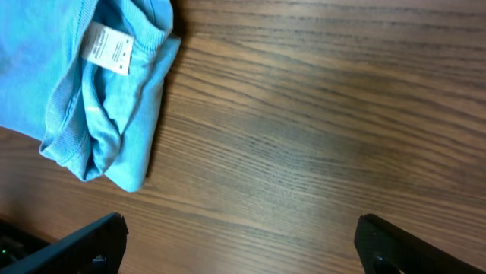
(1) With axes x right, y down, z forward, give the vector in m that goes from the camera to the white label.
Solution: (-0.093, -0.062, 0.170)
